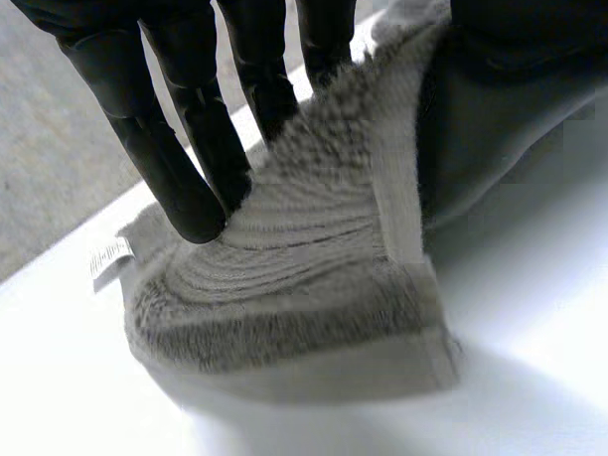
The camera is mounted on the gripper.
How far are the surface at (12, 12) and the surface at (12, 289) from each other in mm? 374 millimeters
How far does the camera sit from the surface at (79, 86) in mm? 590 millimeters
Depth estimate for the surface at (6, 89), please. I need it in mm. 537 millimeters
